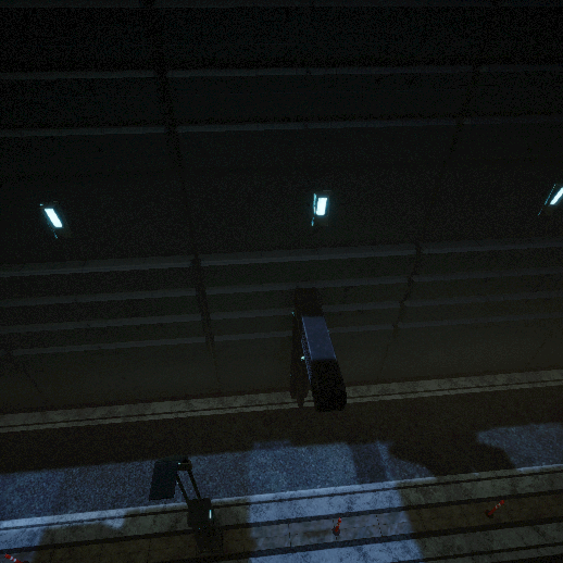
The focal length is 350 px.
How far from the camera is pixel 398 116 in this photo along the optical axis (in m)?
7.47

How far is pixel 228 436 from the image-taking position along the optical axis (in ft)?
37.0

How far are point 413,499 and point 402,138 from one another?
9.73 metres

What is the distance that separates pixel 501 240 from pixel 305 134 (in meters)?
6.49

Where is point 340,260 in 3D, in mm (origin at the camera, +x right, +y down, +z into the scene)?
(1572, -539, 9358)

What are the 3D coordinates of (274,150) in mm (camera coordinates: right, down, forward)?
(-154, -2714, 7494)

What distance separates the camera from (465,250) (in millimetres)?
9646

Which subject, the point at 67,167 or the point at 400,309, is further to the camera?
the point at 400,309

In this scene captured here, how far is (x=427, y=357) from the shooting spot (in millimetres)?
12627

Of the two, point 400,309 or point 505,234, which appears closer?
point 505,234

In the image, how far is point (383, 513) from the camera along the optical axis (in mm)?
9475

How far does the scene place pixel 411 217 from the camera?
9.07 metres

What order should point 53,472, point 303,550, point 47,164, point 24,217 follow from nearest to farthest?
point 47,164
point 24,217
point 303,550
point 53,472

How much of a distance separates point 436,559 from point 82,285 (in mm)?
11659

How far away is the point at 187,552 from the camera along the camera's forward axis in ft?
28.4

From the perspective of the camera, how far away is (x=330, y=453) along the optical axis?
35.6 ft

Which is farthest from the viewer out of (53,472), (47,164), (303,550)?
(53,472)

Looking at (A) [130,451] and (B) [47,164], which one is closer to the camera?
(B) [47,164]

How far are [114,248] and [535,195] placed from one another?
10.6m

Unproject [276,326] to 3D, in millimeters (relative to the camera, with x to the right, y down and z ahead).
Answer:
(-155, 1404, 10580)

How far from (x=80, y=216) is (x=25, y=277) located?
2319 mm

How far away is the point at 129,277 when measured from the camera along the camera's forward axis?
29.4 ft

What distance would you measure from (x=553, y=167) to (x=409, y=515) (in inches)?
386
